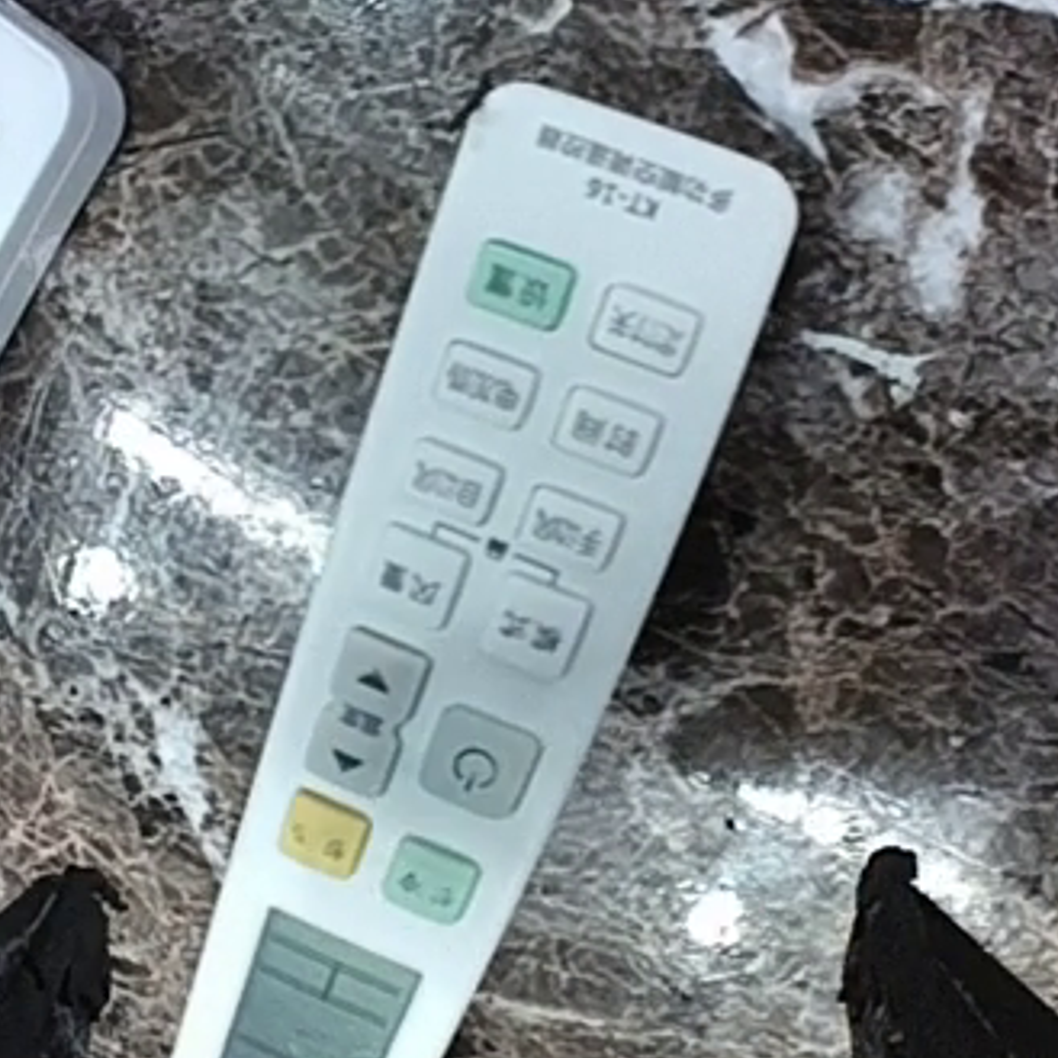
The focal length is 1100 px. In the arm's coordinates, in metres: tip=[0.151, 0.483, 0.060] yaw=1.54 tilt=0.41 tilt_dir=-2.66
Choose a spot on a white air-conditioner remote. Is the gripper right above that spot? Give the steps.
White air-conditioner remote: at (606, 255)
Where the gripper would land: (522, 822)
Error right in the image ≈ 0.009 m
Error up in the image ≈ 0.063 m
Image right, in the arm's axes = (cos(yaw), sin(yaw)) = (cos(1.54), sin(1.54)) = (0.031, 1.000)
Image up, in the arm's axes = (-sin(yaw), cos(yaw)) = (-1.000, 0.031)
Move = error right × image right + error up × image up = 0.009 × (0.031, 1.000) + 0.063 × (-1.000, 0.031) = (-0.063, 0.011) m
New position = tip + move = (0.151, 0.483) + (-0.063, 0.011) = (0.088, 0.494) m
Distance to move = √((-0.063)² + 0.011²) = 0.064 m
Lined up (within 0.02 m)? 0.064 ≥ 0.02, so no
